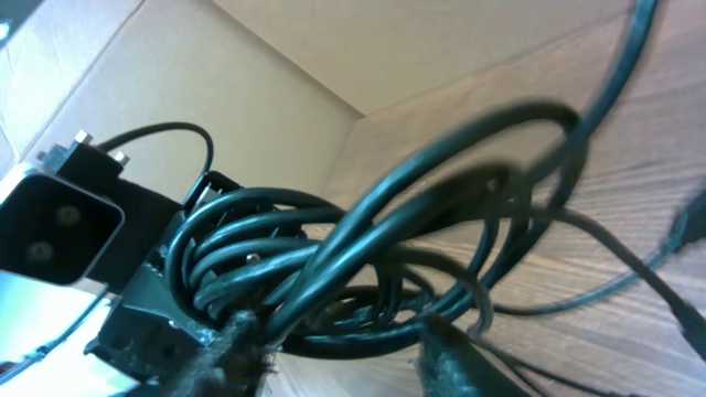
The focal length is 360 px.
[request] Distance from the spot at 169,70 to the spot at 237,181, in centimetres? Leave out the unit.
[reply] 34.0
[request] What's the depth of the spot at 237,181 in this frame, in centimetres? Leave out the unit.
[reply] 100.7
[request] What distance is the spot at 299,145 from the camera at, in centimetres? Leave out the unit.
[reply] 108.9
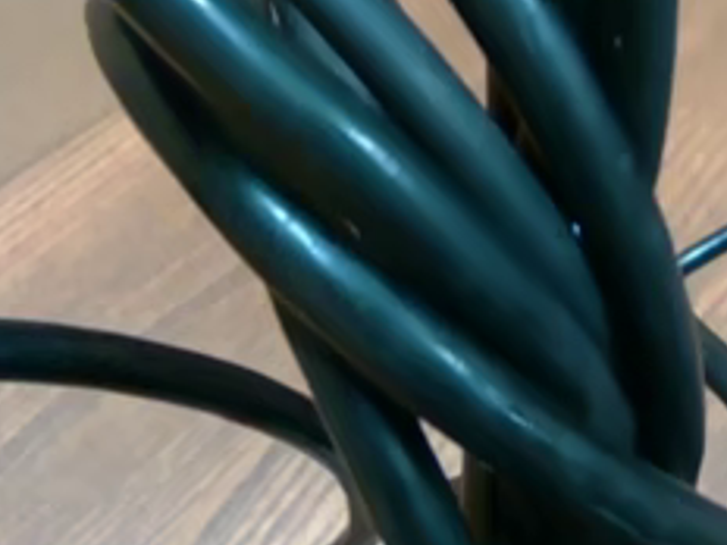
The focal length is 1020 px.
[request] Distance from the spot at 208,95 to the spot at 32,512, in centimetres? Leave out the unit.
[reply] 42.1
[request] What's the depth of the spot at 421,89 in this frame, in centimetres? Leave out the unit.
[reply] 7.7
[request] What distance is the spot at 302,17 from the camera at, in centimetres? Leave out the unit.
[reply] 7.9
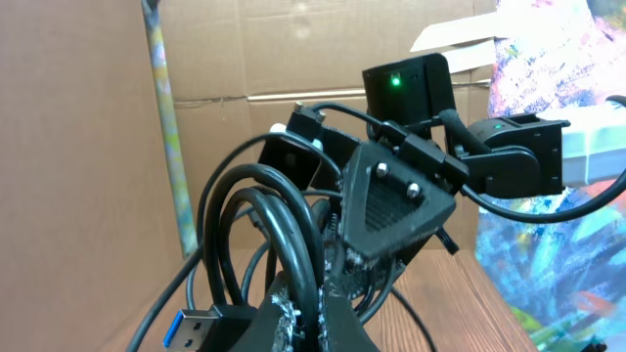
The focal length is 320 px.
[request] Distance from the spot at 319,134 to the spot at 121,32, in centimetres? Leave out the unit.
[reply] 68.1
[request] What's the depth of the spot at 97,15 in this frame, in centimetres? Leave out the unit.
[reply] 61.3
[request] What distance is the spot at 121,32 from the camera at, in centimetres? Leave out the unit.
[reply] 67.7
